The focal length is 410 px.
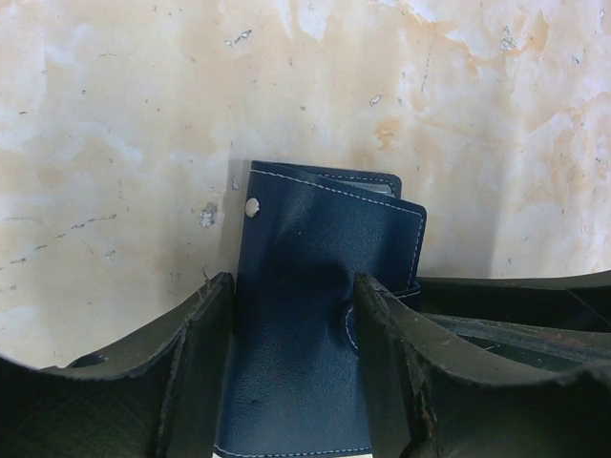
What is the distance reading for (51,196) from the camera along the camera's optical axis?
0.124m

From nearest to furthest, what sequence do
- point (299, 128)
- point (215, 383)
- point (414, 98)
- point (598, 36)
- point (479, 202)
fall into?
point (215, 383) → point (299, 128) → point (414, 98) → point (479, 202) → point (598, 36)

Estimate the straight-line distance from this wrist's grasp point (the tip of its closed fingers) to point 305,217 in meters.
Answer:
0.025

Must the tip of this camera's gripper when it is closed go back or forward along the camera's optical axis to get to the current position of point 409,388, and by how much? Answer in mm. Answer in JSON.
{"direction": "back", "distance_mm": 70}

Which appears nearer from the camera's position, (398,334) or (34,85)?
(398,334)

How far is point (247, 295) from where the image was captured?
0.463 ft

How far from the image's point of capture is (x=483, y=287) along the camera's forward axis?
0.552ft

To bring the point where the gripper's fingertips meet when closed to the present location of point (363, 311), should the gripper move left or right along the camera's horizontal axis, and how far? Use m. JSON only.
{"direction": "right", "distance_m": 0.023}

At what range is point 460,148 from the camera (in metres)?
0.201

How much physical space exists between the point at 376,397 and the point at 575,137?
0.214 m

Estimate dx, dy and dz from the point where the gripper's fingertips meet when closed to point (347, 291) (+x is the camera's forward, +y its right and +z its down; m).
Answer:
(0.004, 0.021, 0.004)

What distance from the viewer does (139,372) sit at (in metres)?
0.061

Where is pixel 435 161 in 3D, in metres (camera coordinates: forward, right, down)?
(0.194, 0.061, -0.031)

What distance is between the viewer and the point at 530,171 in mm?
226

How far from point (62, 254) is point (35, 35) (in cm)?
6.6

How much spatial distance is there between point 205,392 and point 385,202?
3.64 inches

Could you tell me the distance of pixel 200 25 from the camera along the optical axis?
140 millimetres

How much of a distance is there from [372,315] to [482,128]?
0.451 ft

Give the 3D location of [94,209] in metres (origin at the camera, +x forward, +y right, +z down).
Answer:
(0.130, -0.068, -0.006)

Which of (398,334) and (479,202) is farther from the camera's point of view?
(479,202)

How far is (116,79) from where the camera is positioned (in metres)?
0.130

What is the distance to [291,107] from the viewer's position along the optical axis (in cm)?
15.8

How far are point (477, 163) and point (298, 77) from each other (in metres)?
0.104

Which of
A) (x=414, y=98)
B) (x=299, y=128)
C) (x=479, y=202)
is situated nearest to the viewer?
(x=299, y=128)

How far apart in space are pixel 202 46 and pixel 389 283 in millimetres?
112

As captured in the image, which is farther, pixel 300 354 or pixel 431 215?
pixel 431 215

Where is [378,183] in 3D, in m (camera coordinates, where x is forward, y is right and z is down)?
(0.173, 0.030, -0.019)
